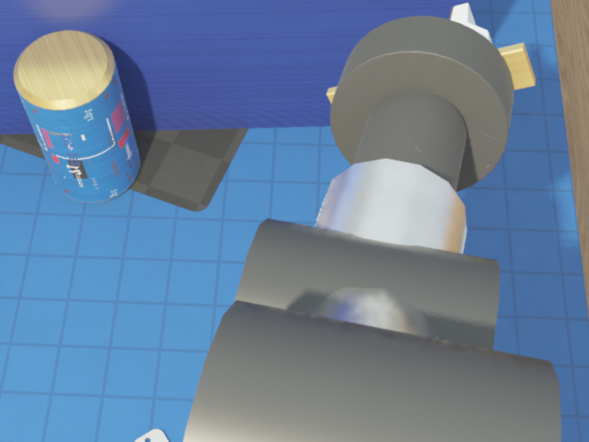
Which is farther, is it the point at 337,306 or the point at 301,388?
the point at 337,306

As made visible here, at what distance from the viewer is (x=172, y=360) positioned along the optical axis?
650 millimetres

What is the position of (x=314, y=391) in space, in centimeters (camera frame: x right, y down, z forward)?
(0.5, 4.0, 22.4)

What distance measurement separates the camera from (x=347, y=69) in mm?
436

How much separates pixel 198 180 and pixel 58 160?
10.8 centimetres

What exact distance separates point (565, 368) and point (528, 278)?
69mm

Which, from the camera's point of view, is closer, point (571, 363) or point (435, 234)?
point (435, 234)

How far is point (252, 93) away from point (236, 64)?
0.115 ft

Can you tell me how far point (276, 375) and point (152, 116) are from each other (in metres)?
0.527

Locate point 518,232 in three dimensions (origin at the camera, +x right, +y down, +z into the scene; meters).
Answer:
(0.161, 0.008, 0.698)

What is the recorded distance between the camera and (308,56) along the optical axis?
67.5cm

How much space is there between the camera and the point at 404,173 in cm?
37.0

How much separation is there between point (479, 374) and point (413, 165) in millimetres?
153

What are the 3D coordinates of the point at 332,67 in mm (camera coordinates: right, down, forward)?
(27, -109, 685)

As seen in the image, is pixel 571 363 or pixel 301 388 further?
pixel 571 363

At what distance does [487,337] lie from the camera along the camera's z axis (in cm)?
30.6

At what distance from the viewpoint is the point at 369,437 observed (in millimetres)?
219

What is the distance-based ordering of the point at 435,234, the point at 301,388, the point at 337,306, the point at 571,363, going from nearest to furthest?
the point at 301,388 → the point at 337,306 → the point at 435,234 → the point at 571,363

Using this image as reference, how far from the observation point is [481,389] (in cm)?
22.8

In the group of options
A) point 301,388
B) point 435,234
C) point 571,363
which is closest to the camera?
point 301,388

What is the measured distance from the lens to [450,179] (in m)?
0.395

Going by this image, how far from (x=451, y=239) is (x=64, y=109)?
33.0 cm

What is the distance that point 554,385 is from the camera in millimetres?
232
